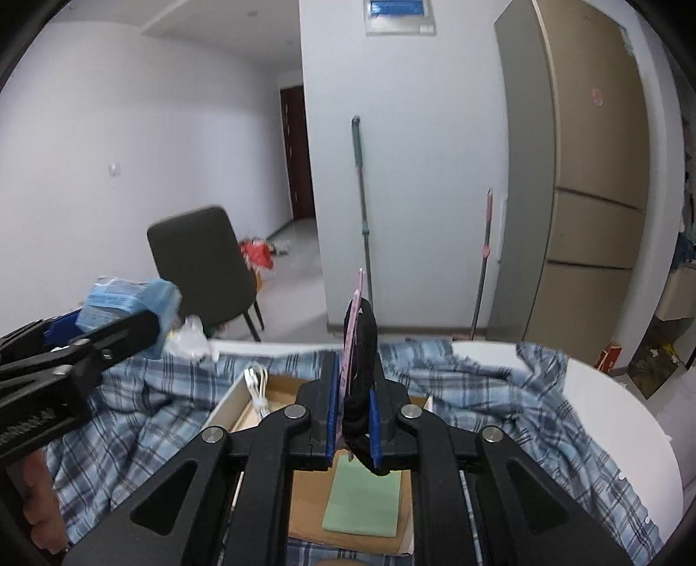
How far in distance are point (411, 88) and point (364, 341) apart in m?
1.272

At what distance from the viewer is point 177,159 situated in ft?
5.442

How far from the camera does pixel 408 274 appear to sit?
1.362 metres

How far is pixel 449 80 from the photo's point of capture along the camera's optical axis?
0.862m

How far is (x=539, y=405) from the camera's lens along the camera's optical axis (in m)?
0.233

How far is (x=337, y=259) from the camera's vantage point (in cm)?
140.6

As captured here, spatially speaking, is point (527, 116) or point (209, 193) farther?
point (209, 193)

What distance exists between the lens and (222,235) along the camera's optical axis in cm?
94.8

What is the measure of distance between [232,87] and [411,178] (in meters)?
2.512

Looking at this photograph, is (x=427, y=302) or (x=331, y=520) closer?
(x=331, y=520)

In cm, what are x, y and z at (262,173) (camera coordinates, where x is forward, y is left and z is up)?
(307.4, 108.4, 150.3)

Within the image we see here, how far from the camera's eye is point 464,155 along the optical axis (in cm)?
102.9

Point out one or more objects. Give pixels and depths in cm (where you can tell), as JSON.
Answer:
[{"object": "thin pink card", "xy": [353, 322], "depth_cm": 11.3}, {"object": "black hair tie", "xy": [363, 348]}, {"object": "round white desk", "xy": [609, 392]}]

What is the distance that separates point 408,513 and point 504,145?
4.447ft

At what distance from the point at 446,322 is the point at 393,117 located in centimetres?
112.4

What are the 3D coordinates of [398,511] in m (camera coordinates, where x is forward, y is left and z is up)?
(0.191, -0.050, -0.215)

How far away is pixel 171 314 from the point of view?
12.6cm

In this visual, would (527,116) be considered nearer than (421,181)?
Yes
